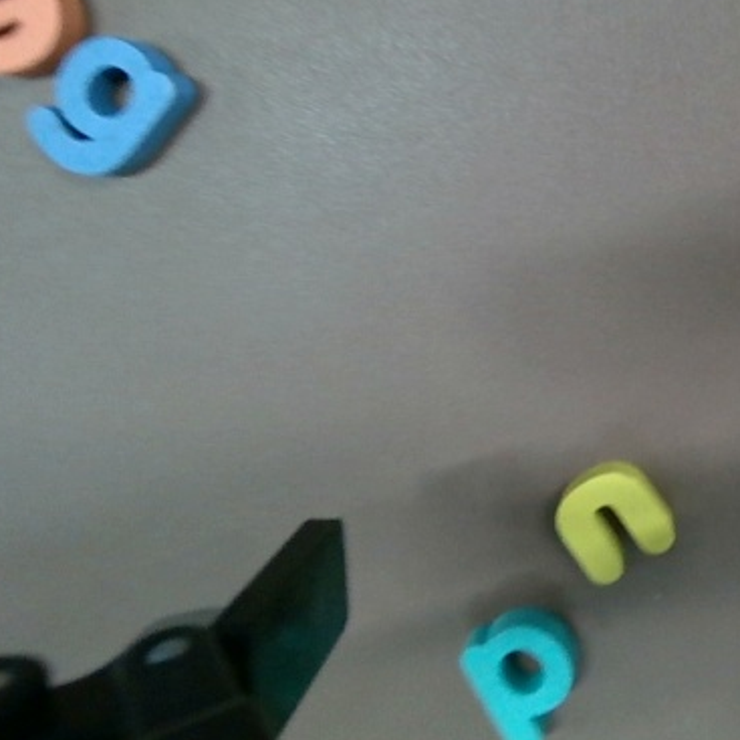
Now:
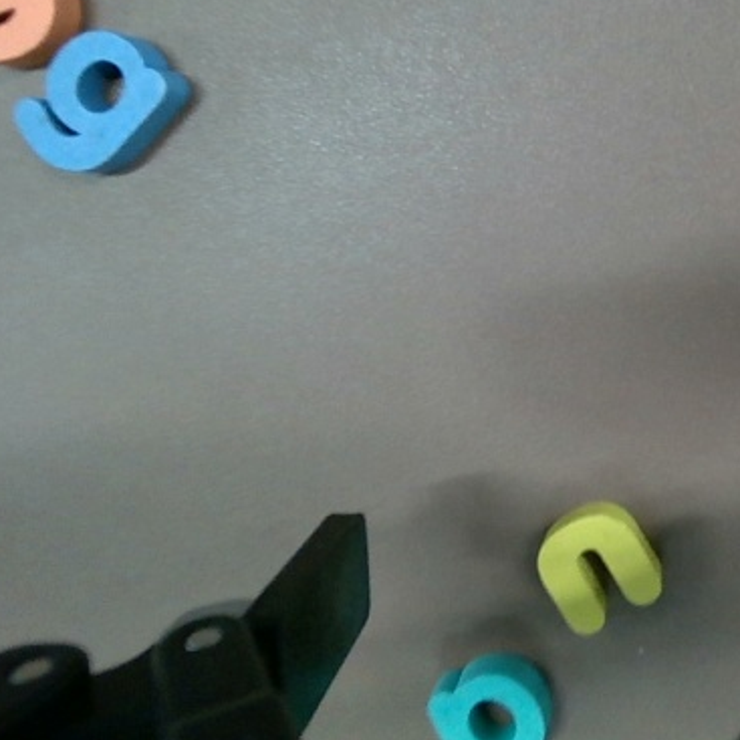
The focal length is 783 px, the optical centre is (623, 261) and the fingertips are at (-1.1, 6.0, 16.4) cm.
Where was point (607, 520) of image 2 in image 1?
[619, 477]
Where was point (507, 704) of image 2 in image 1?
[535, 653]
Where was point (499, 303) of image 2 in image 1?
[506, 279]
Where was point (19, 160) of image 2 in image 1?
[33, 166]
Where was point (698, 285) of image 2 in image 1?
[695, 252]
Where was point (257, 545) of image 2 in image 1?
[286, 523]
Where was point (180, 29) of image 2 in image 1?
[182, 31]
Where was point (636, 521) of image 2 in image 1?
[647, 476]
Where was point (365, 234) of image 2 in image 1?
[374, 221]
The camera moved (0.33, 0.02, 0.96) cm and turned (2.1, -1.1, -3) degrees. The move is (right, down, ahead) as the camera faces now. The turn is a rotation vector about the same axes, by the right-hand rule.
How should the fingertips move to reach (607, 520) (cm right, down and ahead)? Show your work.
Match in image 1: (619, 477)
Lens distortion: small
With the camera's turn undone = (619, 477) rotated by (-2.1, 1.1, 3) degrees = (622, 508)
Disparity in x = 622 - 607 = 15 px
Pixels from centre = 622 - 623 = -1 px
Depth = (focal length × move right - pixels from centre × move ahead) / disparity = (783 × 0.33 - (-1) × 0.96) / 15 = (258.39 - (-0.96)) / 15 = 259.35 / 15 = 17.3 cm
Right of the camera = (x - centre x) × depth / focal length = (607 - 623) × 17.3 / 783 = -0.4 cm
Down from the camera = (y - centre y) × depth / focal length = (520 - 261) × 17.3 / 783 = 5.7 cm
From the fingertips = (right, down, depth) - fingertips = (-0.4, 5.7, 17.3) - (-1.1, 6.0, 16.4) = (0.7, -0.3, 0.9) cm
Is that point where the fingertips would close? maybe
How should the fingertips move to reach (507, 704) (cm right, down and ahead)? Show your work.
Match in image 1: (535, 653)
Lens distortion: small
With the camera's turn undone = (535, 653) rotated by (-2.1, 1.1, 3) degrees = (527, 684)
Disparity in x = 527 - 507 = 20 px
Pixels from centre = 527 - 623 = -96 px
Depth = (focal length × move right - pixels from centre × move ahead) / disparity = (783 × 0.33 - (-96) × 0.96) / 20 = (258.39 - (-92.16)) / 20 = 350.55 / 20 = 17.5 cm
Right of the camera = (x - centre x) × depth / focal length = (507 - 623) × 17.5 / 783 = -2.6 cm
Down from the camera = (y - centre y) × depth / focal length = (704 - 261) × 17.5 / 783 = 9.9 cm
From the fingertips = (right, down, depth) - fingertips = (-2.6, 9.9, 17.5) - (-1.1, 6.0, 16.4) = (-1.5, 3.9, 1.1) cm
Is that point where the fingertips would close? no
